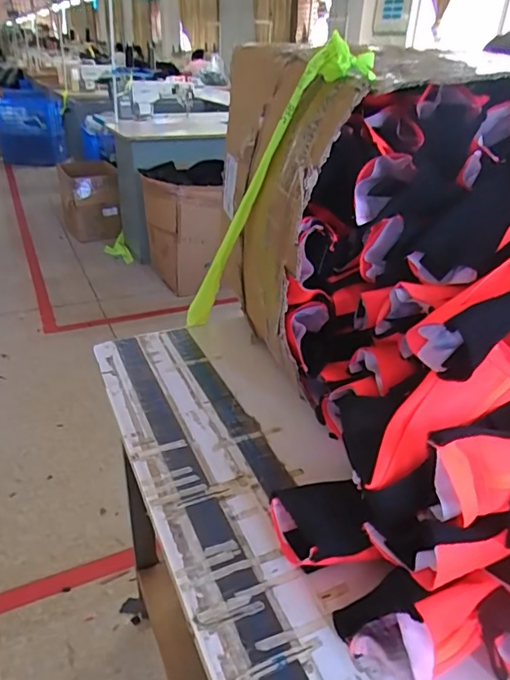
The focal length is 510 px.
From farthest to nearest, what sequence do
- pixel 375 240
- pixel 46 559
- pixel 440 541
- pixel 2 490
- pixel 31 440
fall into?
pixel 31 440 → pixel 2 490 → pixel 46 559 → pixel 375 240 → pixel 440 541

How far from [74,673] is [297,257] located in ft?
3.523

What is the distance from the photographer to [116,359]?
0.838m

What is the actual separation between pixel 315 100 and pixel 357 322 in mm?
289

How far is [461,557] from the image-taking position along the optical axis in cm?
42.6

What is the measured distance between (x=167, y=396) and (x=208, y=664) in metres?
0.379

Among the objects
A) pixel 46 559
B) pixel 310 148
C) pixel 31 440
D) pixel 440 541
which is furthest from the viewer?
pixel 31 440

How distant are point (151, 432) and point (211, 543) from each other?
0.647 feet

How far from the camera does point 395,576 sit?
17.77 inches

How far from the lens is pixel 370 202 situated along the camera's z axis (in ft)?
2.096

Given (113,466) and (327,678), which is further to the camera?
(113,466)

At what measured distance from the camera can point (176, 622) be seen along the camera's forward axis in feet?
3.402

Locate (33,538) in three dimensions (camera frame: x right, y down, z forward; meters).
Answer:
(-0.599, 0.535, 1.364)

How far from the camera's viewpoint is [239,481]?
0.613m

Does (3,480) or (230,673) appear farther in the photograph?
(3,480)

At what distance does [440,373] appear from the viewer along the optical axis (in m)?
0.516

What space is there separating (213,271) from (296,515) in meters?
0.411

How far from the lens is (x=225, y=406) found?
742mm

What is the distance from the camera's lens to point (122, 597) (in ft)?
4.065

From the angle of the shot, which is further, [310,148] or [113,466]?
[113,466]

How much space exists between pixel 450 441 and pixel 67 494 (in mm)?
1384

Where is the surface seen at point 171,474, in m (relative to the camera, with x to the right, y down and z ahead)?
(-0.102, 0.164, 0.617)

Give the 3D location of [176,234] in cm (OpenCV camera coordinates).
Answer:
(-37.4, -50.7, 242.2)
